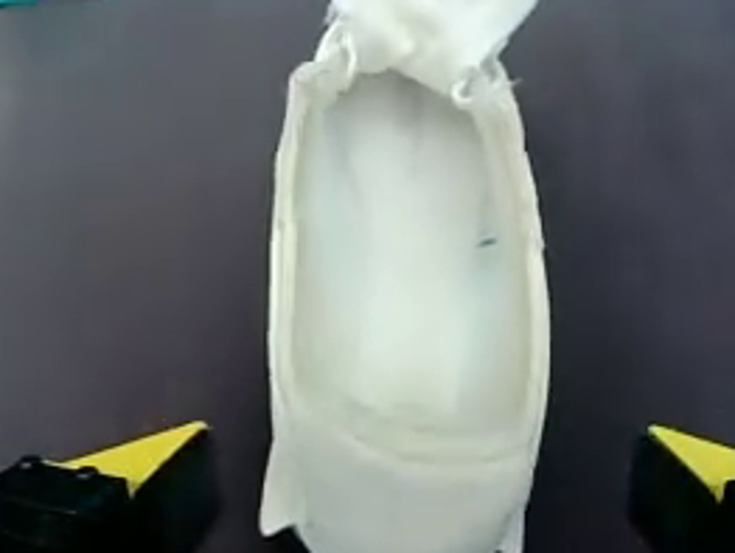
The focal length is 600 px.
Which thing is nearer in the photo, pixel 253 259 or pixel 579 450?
pixel 579 450

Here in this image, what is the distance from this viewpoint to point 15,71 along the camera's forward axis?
1.144 ft

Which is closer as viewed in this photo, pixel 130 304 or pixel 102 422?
pixel 102 422

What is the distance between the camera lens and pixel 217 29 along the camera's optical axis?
365 millimetres

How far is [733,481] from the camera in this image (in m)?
0.07

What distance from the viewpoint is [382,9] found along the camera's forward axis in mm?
186

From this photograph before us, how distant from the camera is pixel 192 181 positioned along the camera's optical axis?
0.29 m

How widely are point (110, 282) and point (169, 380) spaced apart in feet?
0.20

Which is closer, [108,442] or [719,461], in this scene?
[719,461]

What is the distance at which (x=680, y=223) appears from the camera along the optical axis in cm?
27.6

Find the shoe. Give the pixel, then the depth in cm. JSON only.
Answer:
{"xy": [402, 284], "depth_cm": 23.3}

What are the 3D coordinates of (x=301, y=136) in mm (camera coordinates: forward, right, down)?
(175, -20, -42)

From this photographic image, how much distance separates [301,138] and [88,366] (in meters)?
0.14

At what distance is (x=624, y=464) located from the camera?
214 millimetres

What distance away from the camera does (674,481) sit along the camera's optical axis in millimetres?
86

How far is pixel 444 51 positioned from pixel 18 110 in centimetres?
29.0

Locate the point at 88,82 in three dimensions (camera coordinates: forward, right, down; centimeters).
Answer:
(33.8, -18.3, -11.8)

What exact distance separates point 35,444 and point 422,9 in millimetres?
230
